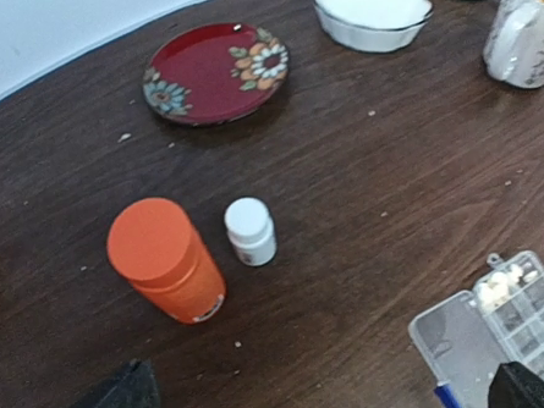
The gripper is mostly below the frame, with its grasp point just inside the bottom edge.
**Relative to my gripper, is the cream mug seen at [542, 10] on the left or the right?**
Right.

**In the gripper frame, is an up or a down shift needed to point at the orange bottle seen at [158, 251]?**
Down.

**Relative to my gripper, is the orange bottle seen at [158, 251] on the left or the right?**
Left.

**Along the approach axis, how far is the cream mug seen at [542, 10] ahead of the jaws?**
320 mm.

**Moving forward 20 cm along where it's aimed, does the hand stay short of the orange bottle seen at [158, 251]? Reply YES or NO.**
NO.

